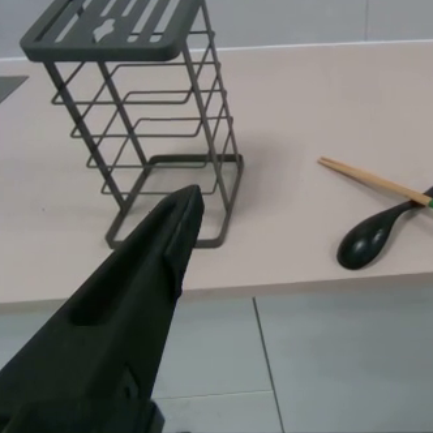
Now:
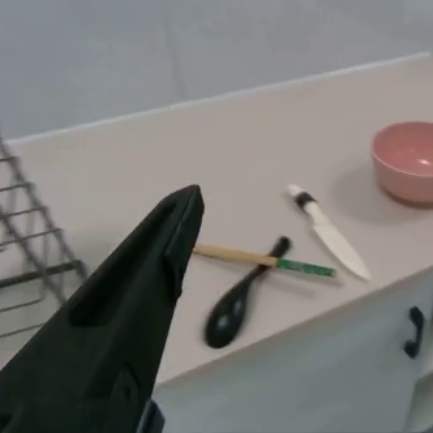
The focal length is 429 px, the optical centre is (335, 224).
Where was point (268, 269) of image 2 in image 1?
[418, 208]
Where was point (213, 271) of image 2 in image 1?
[359, 195]
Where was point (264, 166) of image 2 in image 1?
out of view
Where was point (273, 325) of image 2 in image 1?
[411, 264]
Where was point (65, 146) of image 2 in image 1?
[252, 60]
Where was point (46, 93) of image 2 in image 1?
[249, 7]
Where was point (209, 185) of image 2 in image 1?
[375, 117]
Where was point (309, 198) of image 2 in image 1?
out of view
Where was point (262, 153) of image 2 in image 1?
out of view
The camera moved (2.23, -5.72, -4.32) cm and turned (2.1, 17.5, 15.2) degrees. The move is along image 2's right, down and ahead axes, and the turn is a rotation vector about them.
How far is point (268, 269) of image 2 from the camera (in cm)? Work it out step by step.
Same point in image 1: (418, 208)
Lens distortion: small
With the camera's turn undone = (418, 208) rotated by (-2.1, -17.5, -15.2) degrees = (282, 220)
Disparity in y = 220 - 269 = -49 px
Pixels from centre = 220 - 224 = -4 px
Depth = (focal length × move down - pixels from centre × move ahead) / disparity = (429 × (-5.72) - (-4) × (-4.32)) / (-49) = (-2453.88 - 17.28) / (-49) = -2471.16 / (-49) = 50.4 cm
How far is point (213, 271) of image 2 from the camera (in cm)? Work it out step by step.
Same point in image 1: (359, 195)
Lens distortion: small
With the camera's turn undone = (359, 195) rotated by (-2.1, -17.5, -15.2) degrees = (221, 222)
Disparity in y = 222 - 271 = -49 px
Pixels from centre = 222 - 224 = -2 px
Depth = (focal length × move down - pixels from centre × move ahead) / disparity = (429 × (-5.72) - (-2) × (-4.32)) / (-49) = (-2453.88 - 8.64) / (-49) = -2462.52 / (-49) = 50.3 cm
